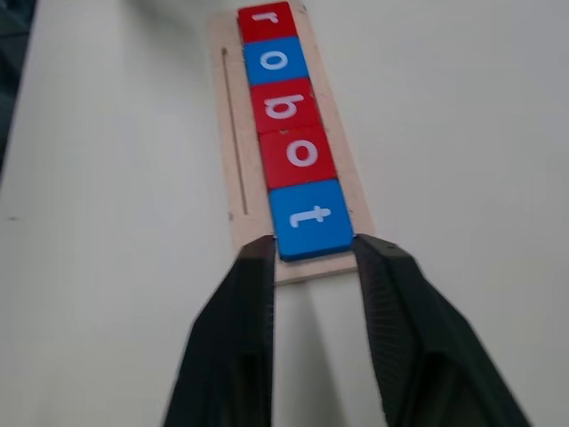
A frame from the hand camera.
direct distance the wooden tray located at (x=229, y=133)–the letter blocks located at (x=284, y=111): 3.0 cm
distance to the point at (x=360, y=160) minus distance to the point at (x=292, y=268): 2.7 cm
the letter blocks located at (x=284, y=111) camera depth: 17.3 cm
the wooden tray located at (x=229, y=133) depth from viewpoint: 17.5 cm
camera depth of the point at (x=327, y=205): 15.1 cm
